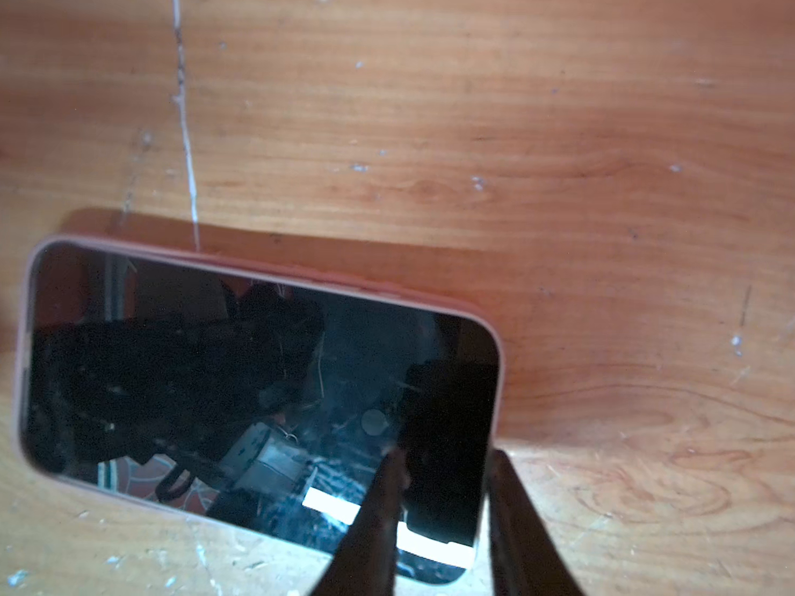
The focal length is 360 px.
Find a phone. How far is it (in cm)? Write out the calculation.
Location: (222, 391)
Edge pixels: (231, 524), (275, 272)
Span in the image = sqrt((275 - 231)^2 + (524 - 272)^2) = 256 px
True span ≈ 8.1 cm
Distance = focal length * true span / span in the image = 360 * 8.1 / 256 = 11.4 cm
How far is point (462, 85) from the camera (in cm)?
10.9
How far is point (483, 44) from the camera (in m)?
0.108
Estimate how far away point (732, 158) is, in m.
0.105
